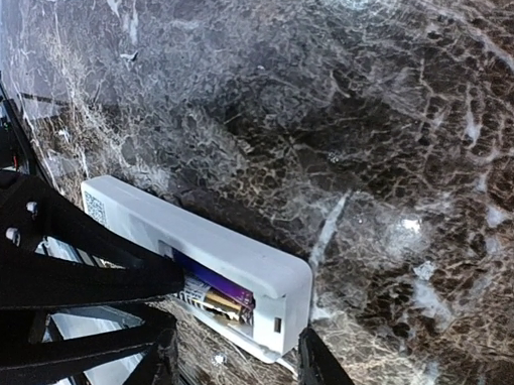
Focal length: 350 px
Prompt: How far does the QR label at (95, 206) sit to either side of the jaws?
A: right 8 cm B: left 8 cm
Response: B

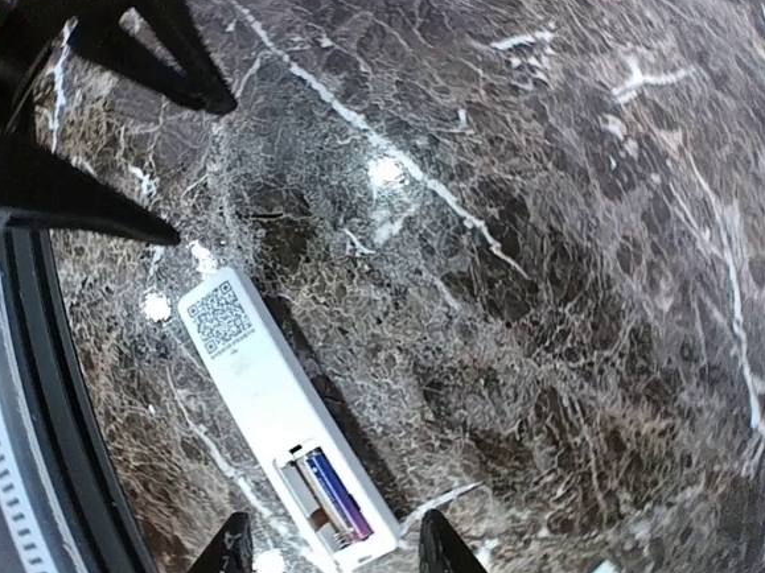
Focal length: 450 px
Prompt: How far does the QR label at (218, 314) sit to either side of the jaws?
A: left 5 cm B: right 5 cm
Response: A

